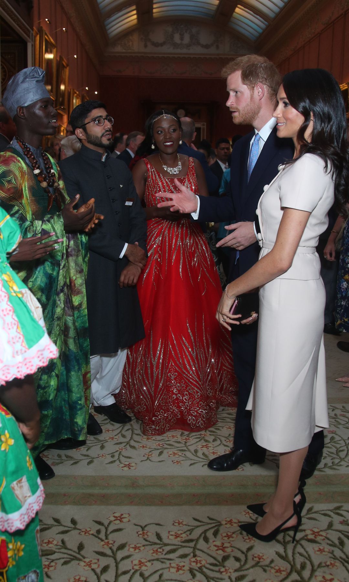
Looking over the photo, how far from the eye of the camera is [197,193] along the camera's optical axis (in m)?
3.60

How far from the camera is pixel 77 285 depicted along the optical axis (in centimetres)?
279

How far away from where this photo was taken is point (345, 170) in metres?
1.83

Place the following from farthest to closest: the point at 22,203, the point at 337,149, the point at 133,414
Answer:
the point at 133,414
the point at 22,203
the point at 337,149

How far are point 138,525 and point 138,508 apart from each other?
0.14 meters

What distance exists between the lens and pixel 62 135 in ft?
26.2

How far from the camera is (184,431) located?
321 centimetres

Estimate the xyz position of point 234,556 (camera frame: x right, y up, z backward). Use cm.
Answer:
(24, -105, -204)

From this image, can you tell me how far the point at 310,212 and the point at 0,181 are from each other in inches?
54.6

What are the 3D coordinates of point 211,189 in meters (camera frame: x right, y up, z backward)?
(0.37, 1.00, -5.09)

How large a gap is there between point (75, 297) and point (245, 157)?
45.8 inches

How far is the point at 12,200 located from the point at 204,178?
168 cm

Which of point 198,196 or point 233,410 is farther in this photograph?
point 233,410

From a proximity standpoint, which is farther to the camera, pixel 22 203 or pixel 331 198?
pixel 22 203

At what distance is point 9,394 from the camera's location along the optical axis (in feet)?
3.65

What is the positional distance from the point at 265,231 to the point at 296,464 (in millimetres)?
904

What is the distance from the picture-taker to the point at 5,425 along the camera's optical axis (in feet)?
3.62

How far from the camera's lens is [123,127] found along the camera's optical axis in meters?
18.1

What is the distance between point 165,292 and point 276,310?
1.56 m

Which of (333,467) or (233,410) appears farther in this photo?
(233,410)

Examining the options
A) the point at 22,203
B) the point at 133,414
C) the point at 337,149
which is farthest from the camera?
the point at 133,414

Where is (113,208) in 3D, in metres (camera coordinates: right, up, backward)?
(-0.38, 0.52, -3.22)

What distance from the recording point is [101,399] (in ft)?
11.1
